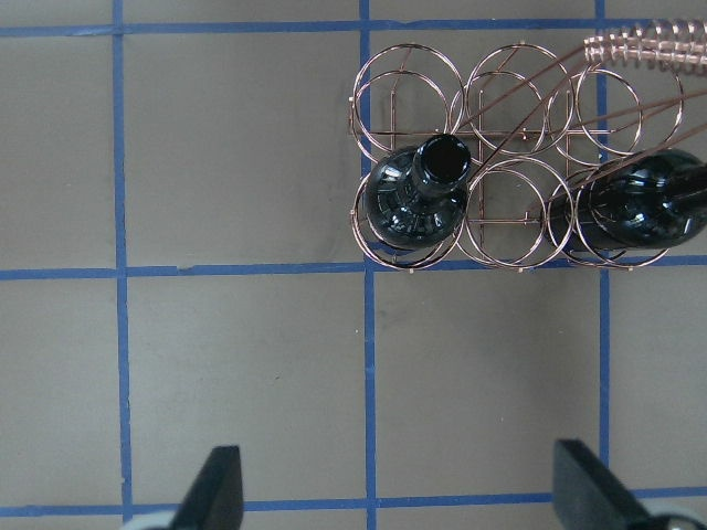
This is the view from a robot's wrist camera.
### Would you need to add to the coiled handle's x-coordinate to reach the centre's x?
no

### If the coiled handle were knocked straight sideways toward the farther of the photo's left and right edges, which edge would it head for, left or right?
left

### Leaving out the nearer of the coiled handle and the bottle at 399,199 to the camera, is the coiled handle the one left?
no

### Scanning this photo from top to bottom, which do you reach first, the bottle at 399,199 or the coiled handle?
the coiled handle

